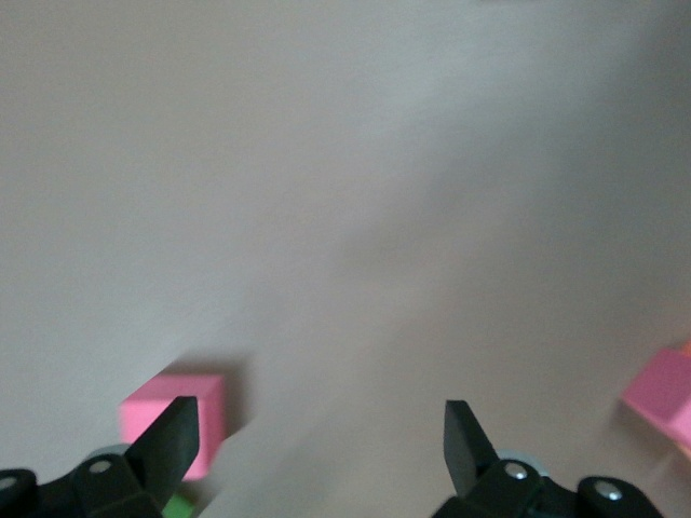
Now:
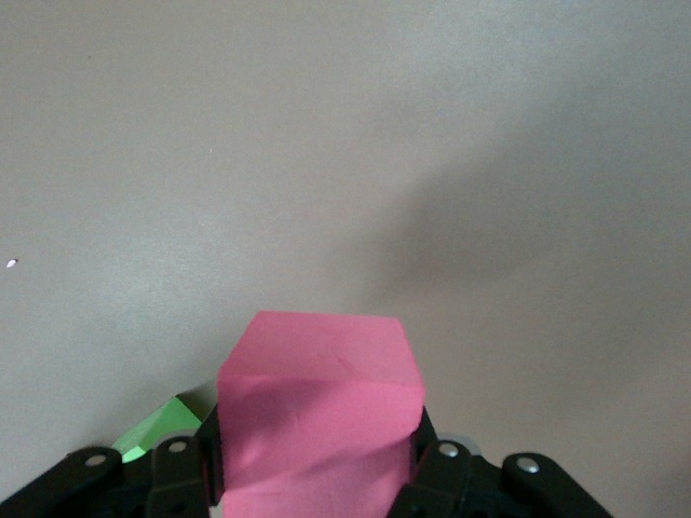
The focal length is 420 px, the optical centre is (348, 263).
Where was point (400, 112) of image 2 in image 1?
[269, 207]
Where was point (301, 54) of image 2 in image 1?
[185, 180]
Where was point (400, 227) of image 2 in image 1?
[290, 296]
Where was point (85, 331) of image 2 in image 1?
[51, 433]
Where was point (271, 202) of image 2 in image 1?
[183, 297]
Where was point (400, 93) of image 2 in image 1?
[266, 193]
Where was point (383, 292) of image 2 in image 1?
[290, 352]
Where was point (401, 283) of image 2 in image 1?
[302, 341]
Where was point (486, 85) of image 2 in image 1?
[332, 173]
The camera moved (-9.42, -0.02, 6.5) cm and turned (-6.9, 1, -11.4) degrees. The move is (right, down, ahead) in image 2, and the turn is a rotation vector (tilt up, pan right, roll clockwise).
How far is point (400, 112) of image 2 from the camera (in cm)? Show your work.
In image 1: (269, 207)
Lens distortion: small
With the camera's turn undone = (269, 207) rotated by (6.9, -1, 11.4) degrees = (277, 139)
Shift in x = 277 - 400 = -123 px
Pixels from centre = 277 - 348 = -71 px
Depth = (focal length × move right - pixels from centre × move ahead) / shift = (420 × (-9.42) - (-71) × 6.5) / (-123) = (-3956.4 - (-461.5)) / (-123) = -3494.9 / (-123) = 28.4 cm
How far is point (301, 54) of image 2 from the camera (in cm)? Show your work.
In image 1: (185, 180)
Lens distortion: small
With the camera's turn undone = (185, 180) rotated by (6.9, -1, 11.4) degrees = (196, 92)
Shift in x = 196 - 301 = -105 px
Pixels from centre = 196 - 348 = -152 px
Depth = (focal length × move right - pixels from centre × move ahead) / shift = (420 × (-9.42) - (-152) × 6.5) / (-105) = (-3956.4 - (-988)) / (-105) = -2968.4 / (-105) = 28.3 cm
